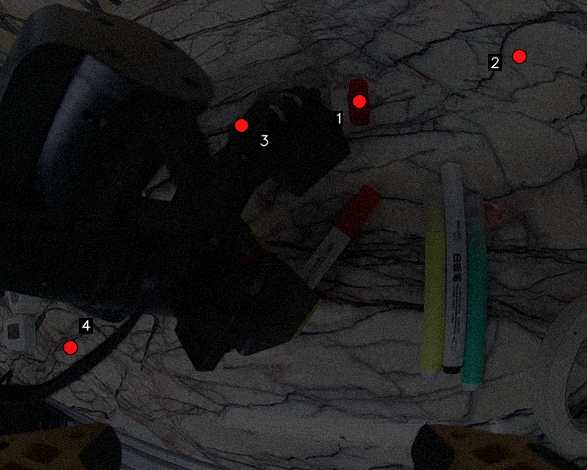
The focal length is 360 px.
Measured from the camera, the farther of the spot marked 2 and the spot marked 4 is the spot marked 4.
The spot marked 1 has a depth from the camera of 264 millimeters.
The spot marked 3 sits 157 millimeters from the camera.
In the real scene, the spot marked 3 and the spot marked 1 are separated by 142 millimeters, point to point.
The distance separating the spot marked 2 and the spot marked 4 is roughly 587 millimeters.
